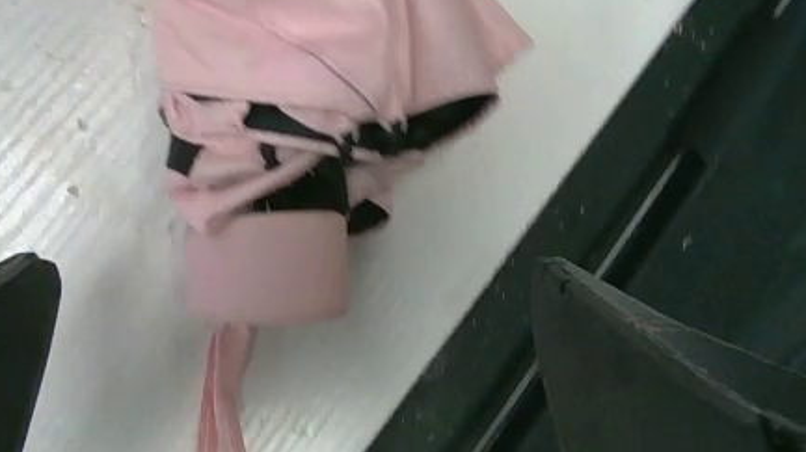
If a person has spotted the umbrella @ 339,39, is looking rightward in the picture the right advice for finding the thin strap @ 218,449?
No.
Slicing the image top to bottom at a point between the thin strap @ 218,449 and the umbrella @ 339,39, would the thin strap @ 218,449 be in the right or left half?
Left.
